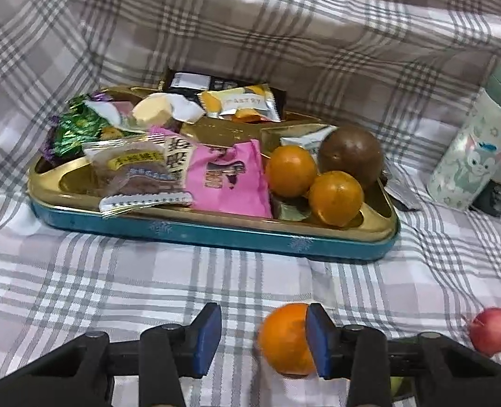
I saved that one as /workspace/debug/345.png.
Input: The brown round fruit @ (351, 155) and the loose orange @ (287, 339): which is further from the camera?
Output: the brown round fruit
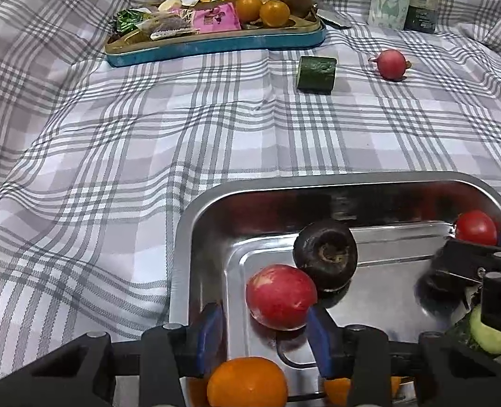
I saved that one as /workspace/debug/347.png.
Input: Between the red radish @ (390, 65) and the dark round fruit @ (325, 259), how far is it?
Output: approx. 26.5 cm
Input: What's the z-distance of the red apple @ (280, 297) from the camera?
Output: approx. 18.2 cm
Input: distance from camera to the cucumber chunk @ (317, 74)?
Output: approx. 33.2 cm
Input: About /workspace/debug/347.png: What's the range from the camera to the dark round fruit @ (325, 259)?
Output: approx. 21.0 cm
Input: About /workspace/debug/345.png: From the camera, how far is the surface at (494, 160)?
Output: approx. 31.6 cm
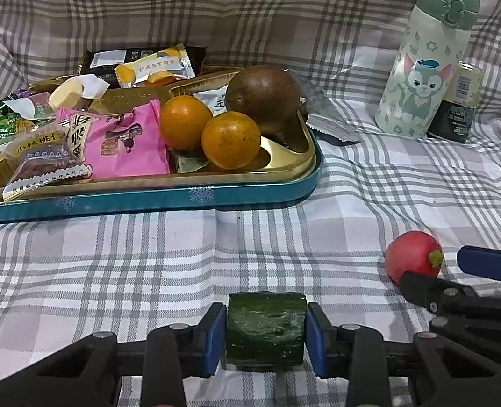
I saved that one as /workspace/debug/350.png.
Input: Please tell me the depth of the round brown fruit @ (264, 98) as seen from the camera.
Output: approx. 25.7 cm
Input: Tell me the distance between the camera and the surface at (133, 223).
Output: approx. 22.7 cm
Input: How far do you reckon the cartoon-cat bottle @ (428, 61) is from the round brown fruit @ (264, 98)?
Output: approx. 17.1 cm
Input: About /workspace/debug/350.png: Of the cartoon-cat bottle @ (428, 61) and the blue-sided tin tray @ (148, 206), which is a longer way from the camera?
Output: the cartoon-cat bottle
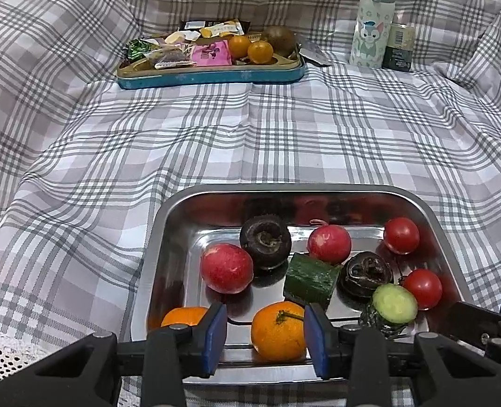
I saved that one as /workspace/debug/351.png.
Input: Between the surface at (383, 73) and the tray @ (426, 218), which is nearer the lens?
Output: the tray @ (426, 218)
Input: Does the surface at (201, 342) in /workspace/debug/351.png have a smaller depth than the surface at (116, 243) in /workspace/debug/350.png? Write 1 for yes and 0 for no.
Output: 1
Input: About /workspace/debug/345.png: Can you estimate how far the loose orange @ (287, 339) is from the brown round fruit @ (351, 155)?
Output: approx. 16.7 cm
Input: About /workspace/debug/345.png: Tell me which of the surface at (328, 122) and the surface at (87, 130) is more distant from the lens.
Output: the surface at (328, 122)
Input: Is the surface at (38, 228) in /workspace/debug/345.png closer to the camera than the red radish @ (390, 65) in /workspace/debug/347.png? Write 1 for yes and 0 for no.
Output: 1
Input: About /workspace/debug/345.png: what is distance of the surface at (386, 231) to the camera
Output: approx. 25.4 cm
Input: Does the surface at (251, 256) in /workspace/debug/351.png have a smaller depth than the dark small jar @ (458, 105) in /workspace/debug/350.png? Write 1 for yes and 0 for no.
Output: 1
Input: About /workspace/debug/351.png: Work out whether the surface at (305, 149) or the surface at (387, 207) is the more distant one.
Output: the surface at (305, 149)
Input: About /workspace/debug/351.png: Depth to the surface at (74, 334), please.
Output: approx. 17.8 cm
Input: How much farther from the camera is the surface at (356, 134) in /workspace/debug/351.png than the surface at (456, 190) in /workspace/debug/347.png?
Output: 16.8 cm
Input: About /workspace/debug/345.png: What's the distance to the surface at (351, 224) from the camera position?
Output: approx. 24.8 cm
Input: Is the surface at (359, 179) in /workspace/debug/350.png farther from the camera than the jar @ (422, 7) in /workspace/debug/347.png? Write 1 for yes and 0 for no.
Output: 0
